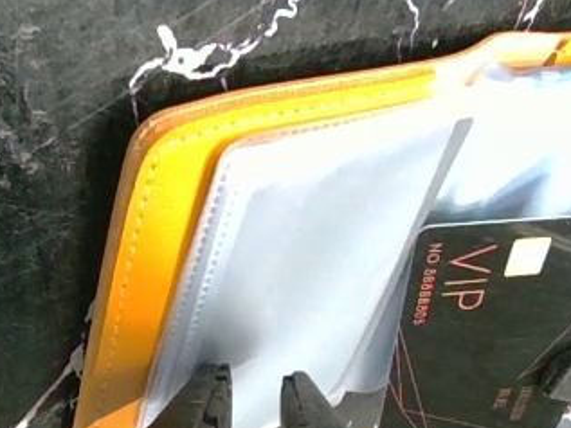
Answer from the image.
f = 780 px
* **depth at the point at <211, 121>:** 107 mm
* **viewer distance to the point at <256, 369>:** 157 mm
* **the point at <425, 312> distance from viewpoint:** 181 mm
